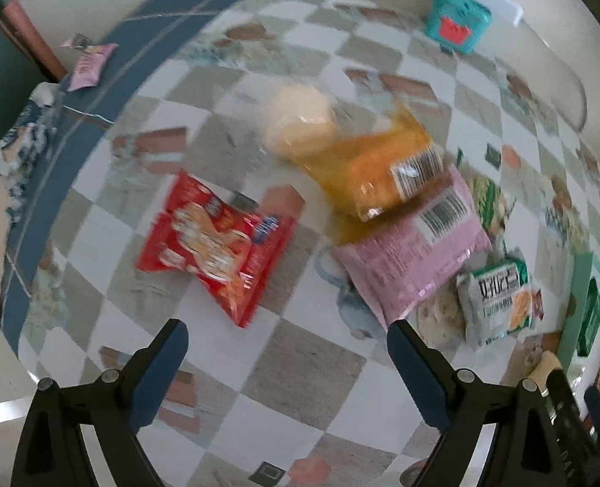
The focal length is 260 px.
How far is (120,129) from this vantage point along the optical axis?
20.1cm

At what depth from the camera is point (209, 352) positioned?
0.158 m

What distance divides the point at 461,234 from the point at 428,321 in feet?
0.221

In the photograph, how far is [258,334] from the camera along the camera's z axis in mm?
162

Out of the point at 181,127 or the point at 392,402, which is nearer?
the point at 392,402

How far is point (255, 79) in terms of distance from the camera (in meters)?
0.209

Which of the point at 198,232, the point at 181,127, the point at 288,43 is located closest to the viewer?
the point at 198,232

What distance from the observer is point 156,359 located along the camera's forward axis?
75mm

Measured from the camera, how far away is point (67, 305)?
6.37 inches

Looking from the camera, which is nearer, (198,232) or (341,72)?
(198,232)

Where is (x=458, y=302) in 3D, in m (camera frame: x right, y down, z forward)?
(0.120, 0.043, 0.165)

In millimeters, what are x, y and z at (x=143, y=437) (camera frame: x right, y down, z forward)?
(-126, 159, 137)

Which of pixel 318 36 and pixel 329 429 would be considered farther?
pixel 318 36

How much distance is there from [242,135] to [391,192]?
0.334 feet

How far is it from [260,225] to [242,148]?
75mm

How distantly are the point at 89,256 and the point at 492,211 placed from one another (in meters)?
0.335

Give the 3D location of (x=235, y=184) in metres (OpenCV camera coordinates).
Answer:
(-0.047, -0.044, 0.185)

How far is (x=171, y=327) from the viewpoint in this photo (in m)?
0.093

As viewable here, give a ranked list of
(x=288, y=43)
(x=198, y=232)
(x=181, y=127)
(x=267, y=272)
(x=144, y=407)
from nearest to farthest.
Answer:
(x=144, y=407) → (x=198, y=232) → (x=267, y=272) → (x=181, y=127) → (x=288, y=43)

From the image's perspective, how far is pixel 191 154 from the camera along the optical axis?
191 millimetres

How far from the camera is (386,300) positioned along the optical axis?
14.2 centimetres

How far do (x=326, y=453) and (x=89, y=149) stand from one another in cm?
35.9

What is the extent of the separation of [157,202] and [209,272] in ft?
0.310
